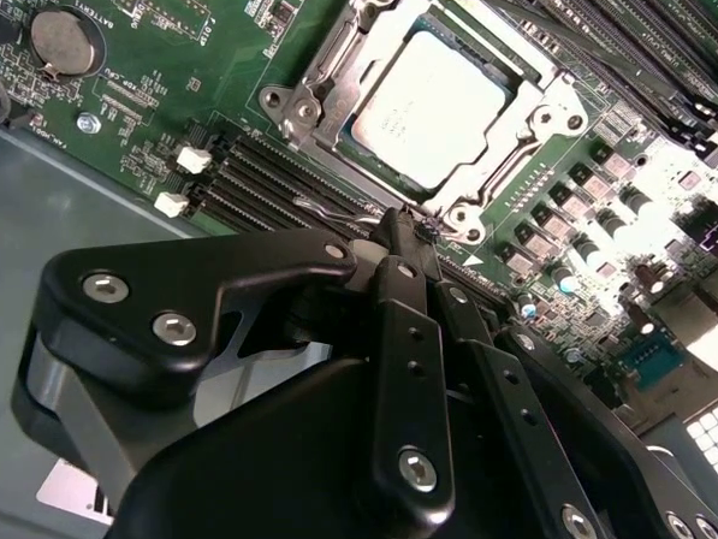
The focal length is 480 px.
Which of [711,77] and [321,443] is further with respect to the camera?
[711,77]

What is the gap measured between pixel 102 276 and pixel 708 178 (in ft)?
0.681

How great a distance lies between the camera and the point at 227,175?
182 mm

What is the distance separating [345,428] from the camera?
7.3 centimetres

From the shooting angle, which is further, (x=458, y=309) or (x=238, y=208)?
(x=238, y=208)

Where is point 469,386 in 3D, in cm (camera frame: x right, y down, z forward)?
(2.2, 2.3, 9.5)

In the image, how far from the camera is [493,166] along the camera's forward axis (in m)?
0.174

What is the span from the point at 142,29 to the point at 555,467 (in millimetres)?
175

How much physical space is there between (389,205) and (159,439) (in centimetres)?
13.7

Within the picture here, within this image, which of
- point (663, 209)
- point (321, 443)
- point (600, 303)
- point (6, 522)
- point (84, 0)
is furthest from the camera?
point (600, 303)

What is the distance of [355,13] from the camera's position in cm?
15.0

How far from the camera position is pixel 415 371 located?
0.084 metres

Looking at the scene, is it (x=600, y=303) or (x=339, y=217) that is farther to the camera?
(x=600, y=303)

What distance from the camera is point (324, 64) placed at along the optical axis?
158 mm

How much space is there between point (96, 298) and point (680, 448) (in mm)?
225

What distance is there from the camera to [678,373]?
210mm

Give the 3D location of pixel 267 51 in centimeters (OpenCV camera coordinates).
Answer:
(-3.1, -7.5, 16.2)

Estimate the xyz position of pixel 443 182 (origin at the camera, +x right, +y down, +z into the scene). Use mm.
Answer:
(32, -33, 178)

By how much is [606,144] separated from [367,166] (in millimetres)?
90

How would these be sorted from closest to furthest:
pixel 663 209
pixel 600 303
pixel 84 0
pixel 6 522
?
pixel 6 522 → pixel 84 0 → pixel 663 209 → pixel 600 303

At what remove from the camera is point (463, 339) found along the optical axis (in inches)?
4.11

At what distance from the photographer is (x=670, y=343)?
215 mm

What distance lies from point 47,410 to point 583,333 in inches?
8.36
